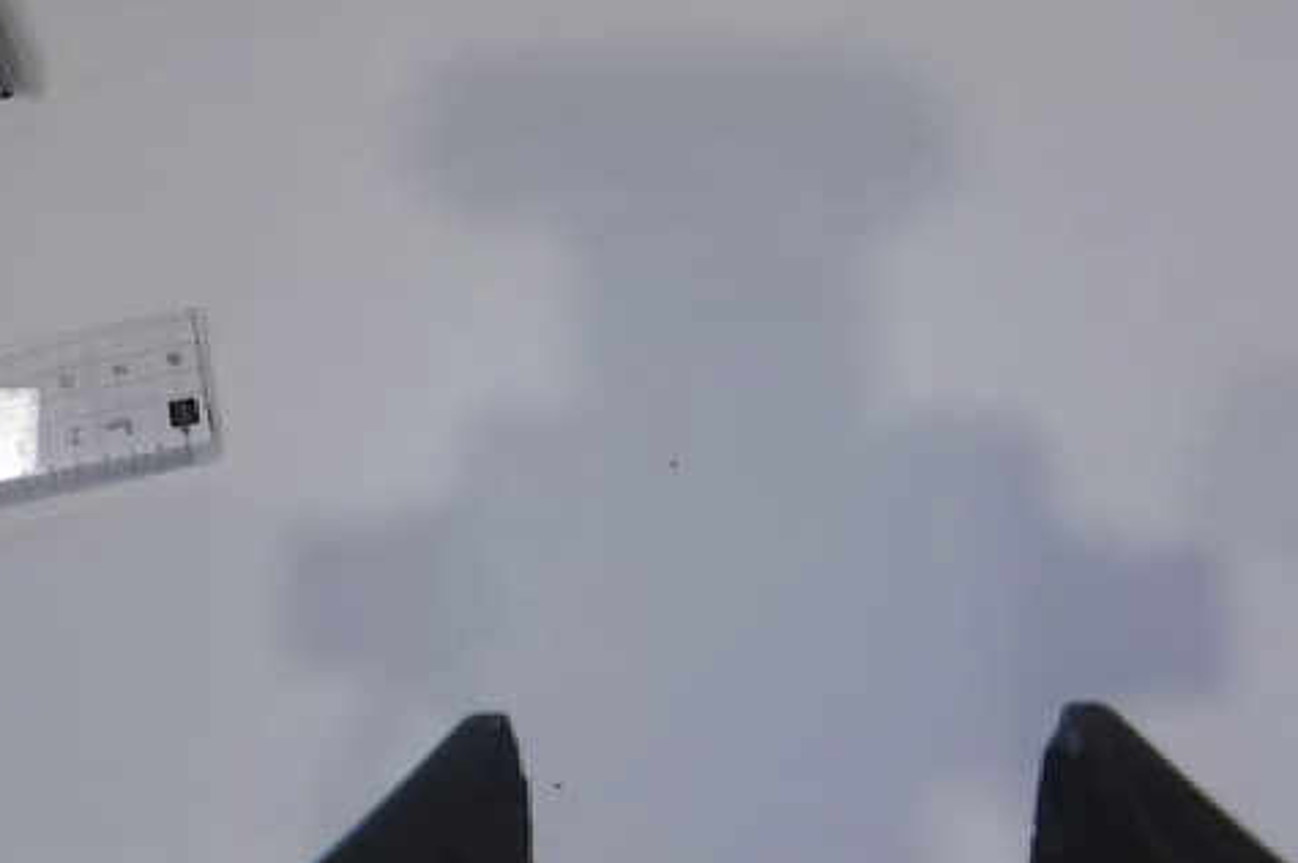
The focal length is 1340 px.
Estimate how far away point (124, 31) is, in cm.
26.6
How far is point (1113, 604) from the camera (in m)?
0.228
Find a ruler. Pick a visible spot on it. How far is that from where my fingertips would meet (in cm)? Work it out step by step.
Where the fingertips would meet: pixel (772, 749), depth: about 12.1 cm
Ruler: pixel (97, 408), depth: about 25.4 cm
Forward = object depth - fingertip depth = 25.4 - 12.1 = 13.3 cm
Right of the fingertips: about -12.8 cm
Down from the fingertips: about -3.7 cm
Total distance = sqrt(forward^2 + right^2 + down^2) = sqrt(13.3^2 + (-12.8)^2 + (-3.7)^2) = 18.8 cm
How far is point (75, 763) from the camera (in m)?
0.247
